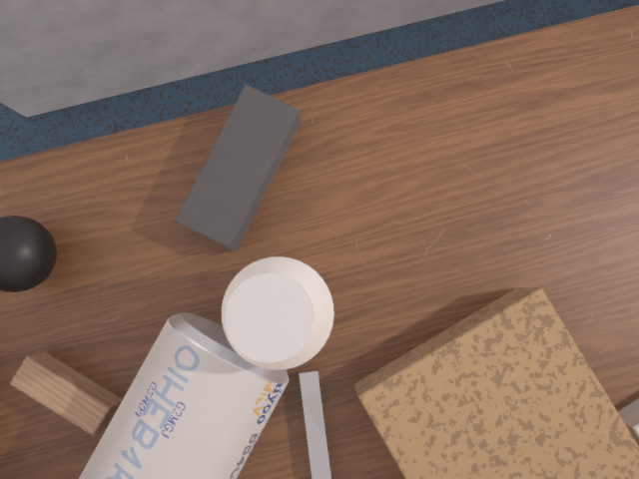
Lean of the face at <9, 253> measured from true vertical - 69°
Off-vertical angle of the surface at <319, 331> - 21°
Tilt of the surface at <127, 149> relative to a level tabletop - 0°
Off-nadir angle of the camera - 5°
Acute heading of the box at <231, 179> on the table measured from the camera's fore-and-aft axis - 28°
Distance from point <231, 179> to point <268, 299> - 0.118 m
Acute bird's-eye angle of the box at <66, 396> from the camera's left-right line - 31°
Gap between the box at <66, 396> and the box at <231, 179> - 0.097 m
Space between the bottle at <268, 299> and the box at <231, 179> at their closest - 0.019 m
